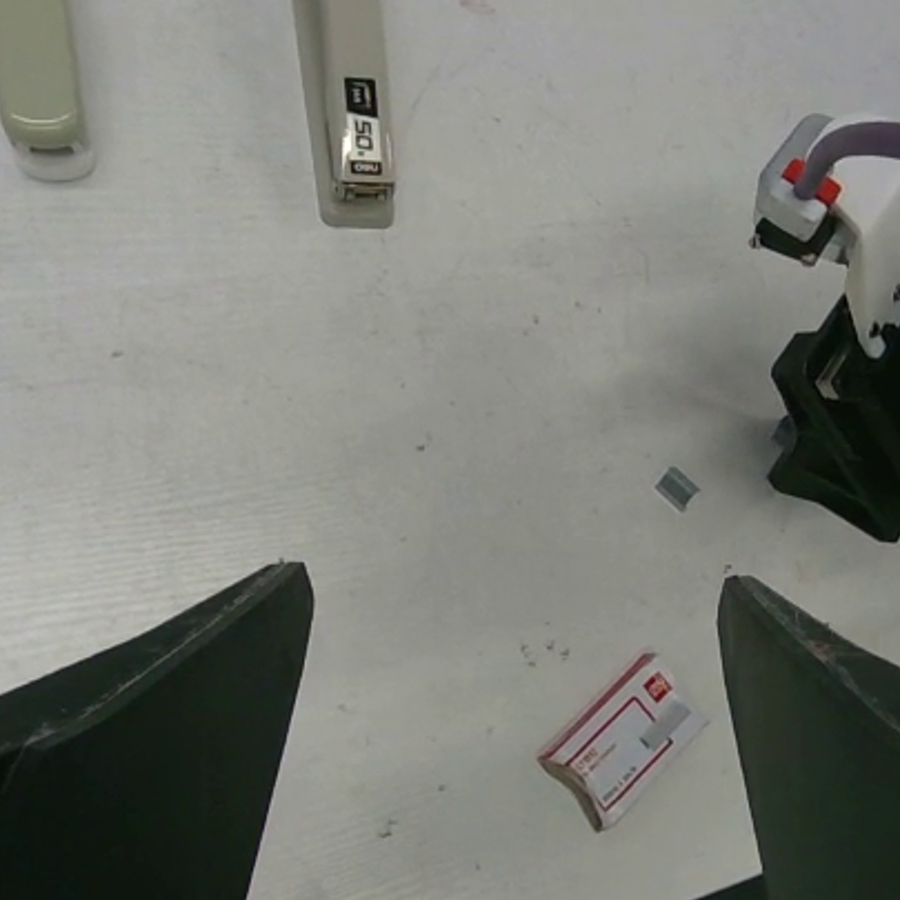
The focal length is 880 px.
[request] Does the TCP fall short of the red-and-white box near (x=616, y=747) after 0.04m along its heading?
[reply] yes
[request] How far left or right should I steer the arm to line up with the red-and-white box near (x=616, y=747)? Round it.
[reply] right by 0.04m
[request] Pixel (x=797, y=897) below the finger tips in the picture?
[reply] yes
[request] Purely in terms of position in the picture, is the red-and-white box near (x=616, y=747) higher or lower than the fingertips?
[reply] lower
